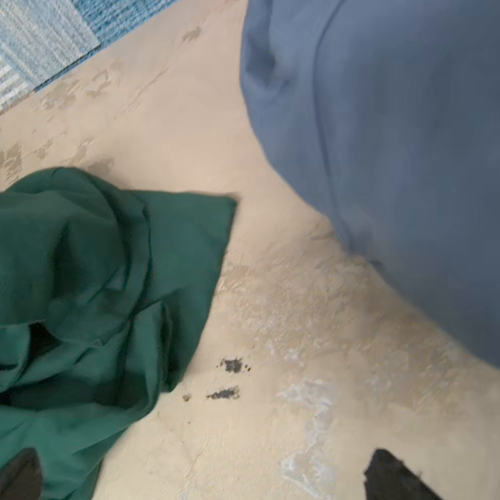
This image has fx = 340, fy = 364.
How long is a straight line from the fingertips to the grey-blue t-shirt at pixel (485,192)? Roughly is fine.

10 cm

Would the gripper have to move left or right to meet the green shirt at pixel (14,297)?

Left

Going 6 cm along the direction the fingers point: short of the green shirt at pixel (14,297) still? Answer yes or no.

Yes

